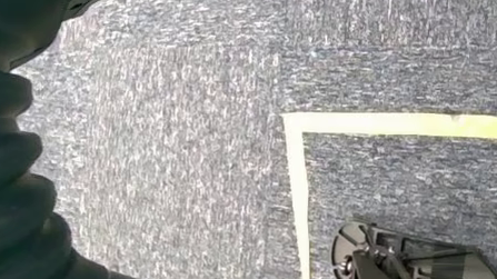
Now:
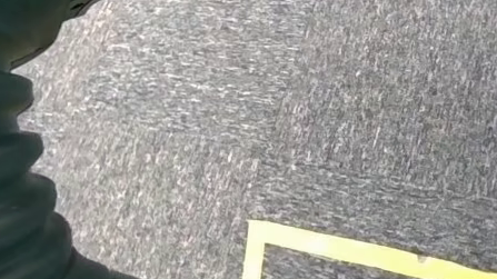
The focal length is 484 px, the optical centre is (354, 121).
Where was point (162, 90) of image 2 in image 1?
[170, 6]
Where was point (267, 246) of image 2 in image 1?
[305, 135]
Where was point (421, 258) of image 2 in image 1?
[455, 117]
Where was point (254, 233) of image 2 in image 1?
[290, 126]
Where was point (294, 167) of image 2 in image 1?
[314, 54]
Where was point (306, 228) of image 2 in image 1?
[338, 111]
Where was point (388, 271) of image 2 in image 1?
[425, 136]
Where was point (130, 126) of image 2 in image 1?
[149, 48]
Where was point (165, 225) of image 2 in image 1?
[206, 134]
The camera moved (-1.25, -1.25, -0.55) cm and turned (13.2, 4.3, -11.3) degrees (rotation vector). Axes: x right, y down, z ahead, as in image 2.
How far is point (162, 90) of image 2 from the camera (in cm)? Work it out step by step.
Same point in image 1: (170, 6)
Lens distortion: small
Corrected for the turn = (170, 6) rotated by (-13.2, -4.3, 11.3) degrees = (150, 80)
Shift in x = 150 - 162 = -12 px
Pixels from centre = 150 - 354 = -204 px
Depth = (focal length · move right - pixels from centre · move ahead) / shift = (484 · (-1.25) - (-204) · (-0.55)) / (-12) = (-605 - 112.2) / (-12) = -717.2 / (-12) = 59.8 cm
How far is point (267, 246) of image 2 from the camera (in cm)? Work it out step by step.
Same point in image 1: (305, 135)
Lens distortion: small
Corrected for the turn = (305, 135) rotated by (-13.2, -4.3, 11.3) degrees = (253, 235)
Shift in x = 253 - 267 = -14 px
Pixels from centre = 253 - 354 = -101 px
Depth = (focal length · move right - pixels from centre · move ahead) / shift = (484 · (-1.25) - (-101) · (-0.55)) / (-14) = (-605 - 55.55) / (-14) = -660.55 / (-14) = 47.2 cm
